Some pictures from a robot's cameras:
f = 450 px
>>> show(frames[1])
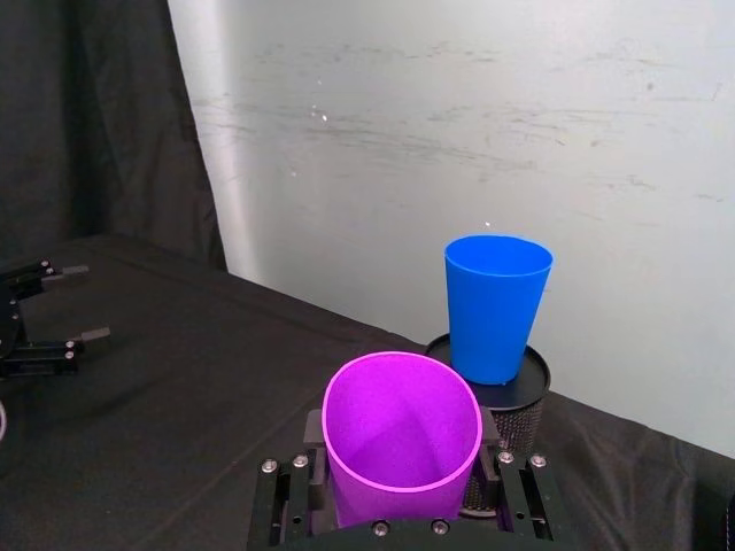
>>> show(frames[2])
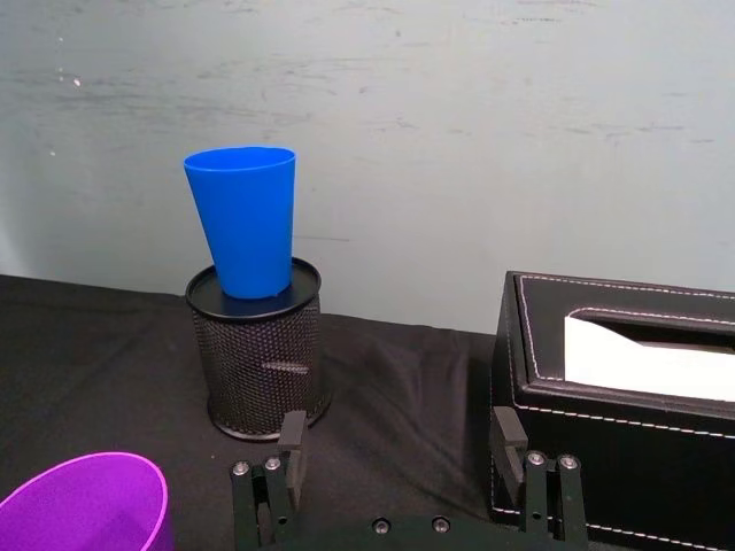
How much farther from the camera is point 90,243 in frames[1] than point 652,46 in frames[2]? 228 millimeters.
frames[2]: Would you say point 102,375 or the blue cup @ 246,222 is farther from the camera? Point 102,375.
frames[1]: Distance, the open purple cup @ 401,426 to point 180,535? 220 millimeters.
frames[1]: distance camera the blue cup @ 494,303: 255 millimeters.
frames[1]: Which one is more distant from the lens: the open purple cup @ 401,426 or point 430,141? Point 430,141.
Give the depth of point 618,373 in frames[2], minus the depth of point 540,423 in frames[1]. -157 millimeters.
